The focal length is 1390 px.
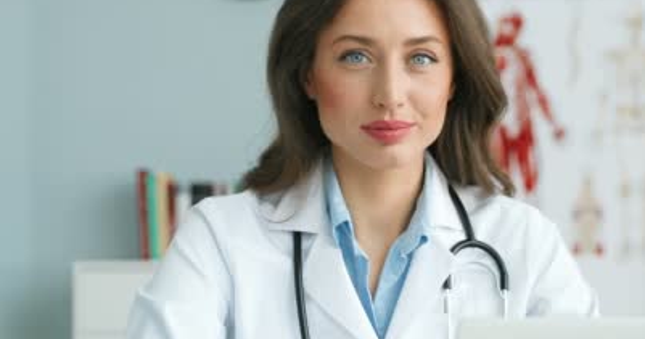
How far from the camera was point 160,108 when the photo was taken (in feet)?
13.2

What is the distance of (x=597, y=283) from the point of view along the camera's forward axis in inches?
149

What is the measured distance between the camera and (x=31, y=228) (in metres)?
4.07

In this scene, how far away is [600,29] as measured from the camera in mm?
3830

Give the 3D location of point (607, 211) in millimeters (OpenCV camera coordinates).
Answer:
(781, 115, 3797)

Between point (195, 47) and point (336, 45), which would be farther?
point (195, 47)

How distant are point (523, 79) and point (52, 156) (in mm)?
1378

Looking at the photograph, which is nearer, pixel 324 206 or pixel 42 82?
pixel 324 206

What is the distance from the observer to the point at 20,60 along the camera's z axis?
402 cm

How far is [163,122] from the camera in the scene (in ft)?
13.2

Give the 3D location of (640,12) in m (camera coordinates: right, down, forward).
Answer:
(0.88, -0.43, 3.81)

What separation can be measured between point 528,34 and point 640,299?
793 mm

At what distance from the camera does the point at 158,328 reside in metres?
1.59

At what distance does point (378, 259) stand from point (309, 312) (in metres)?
0.12

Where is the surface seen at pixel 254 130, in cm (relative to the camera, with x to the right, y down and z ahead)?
(-19, -11, 398)

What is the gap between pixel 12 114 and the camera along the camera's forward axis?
3.99 m

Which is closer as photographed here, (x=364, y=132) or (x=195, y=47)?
(x=364, y=132)

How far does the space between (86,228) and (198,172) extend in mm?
373

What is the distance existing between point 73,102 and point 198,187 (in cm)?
54

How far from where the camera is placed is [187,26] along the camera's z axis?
13.2 ft

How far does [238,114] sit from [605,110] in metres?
1.04
